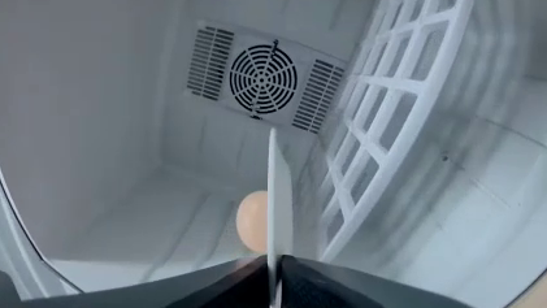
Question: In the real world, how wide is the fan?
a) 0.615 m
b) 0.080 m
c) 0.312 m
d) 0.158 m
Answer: b) 0.080 m

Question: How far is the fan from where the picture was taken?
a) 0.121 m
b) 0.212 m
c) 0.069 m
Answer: b) 0.212 m

